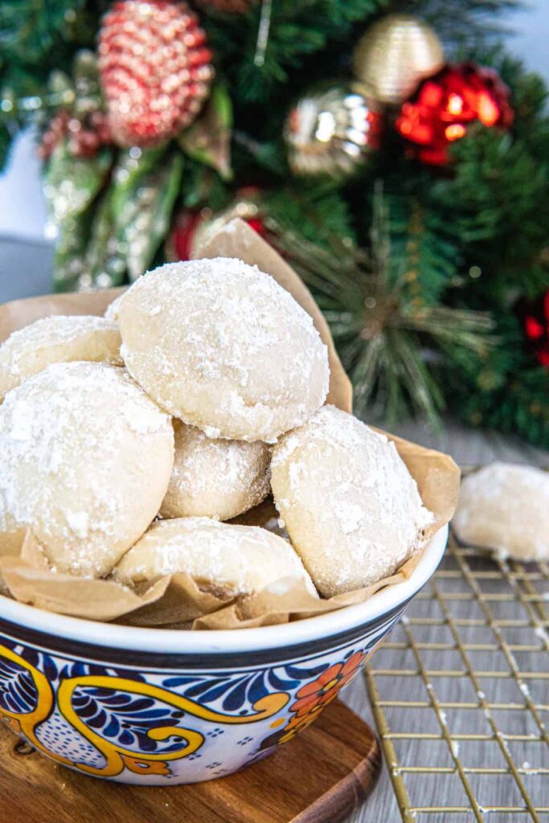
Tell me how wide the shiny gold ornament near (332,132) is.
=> About 54 millimeters.
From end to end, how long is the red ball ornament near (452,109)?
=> About 58 millimeters.
